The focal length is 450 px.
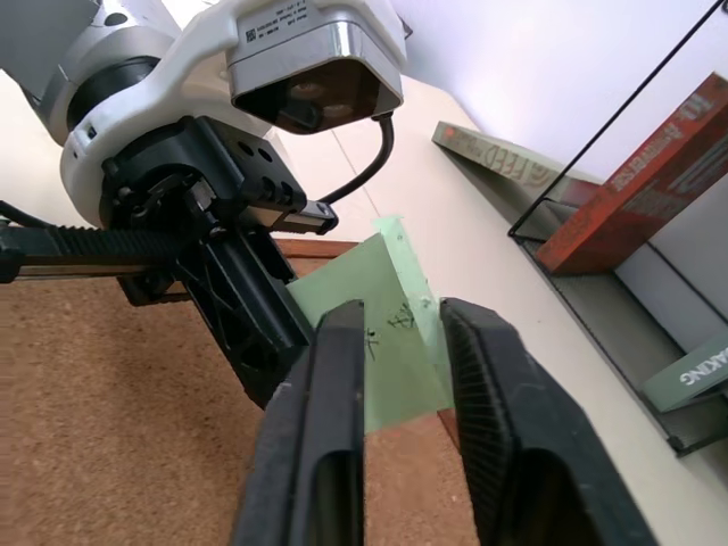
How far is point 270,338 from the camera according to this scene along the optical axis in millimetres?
120

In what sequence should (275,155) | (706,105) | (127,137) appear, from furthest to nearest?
1. (706,105)
2. (275,155)
3. (127,137)

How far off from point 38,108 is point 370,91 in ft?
0.40

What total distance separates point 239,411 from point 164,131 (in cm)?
14.1

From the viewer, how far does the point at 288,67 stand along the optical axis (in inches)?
4.36

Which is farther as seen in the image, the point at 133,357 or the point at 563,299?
the point at 563,299

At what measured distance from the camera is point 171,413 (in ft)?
0.66

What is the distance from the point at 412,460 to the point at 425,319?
0.18 m

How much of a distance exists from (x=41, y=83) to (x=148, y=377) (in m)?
0.13

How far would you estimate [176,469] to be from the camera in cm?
18.8

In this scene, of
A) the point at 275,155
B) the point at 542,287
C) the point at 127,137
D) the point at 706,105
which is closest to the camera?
the point at 127,137

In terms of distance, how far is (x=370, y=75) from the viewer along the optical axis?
4.57 inches

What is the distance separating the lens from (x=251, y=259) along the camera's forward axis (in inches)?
5.20

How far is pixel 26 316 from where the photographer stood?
0.655 feet

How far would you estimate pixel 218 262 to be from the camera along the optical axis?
5.12 inches

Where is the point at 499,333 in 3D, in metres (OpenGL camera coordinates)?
(0.024, -0.010, -0.076)

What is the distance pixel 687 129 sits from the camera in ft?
1.28

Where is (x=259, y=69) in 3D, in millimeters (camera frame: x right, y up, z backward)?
(-25, 52, -113)

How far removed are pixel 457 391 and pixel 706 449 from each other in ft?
1.65

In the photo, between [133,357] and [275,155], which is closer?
[275,155]

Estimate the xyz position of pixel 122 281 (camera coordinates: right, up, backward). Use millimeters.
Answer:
(-73, -2, -138)

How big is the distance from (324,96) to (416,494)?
0.669ft

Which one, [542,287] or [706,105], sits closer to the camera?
[706,105]
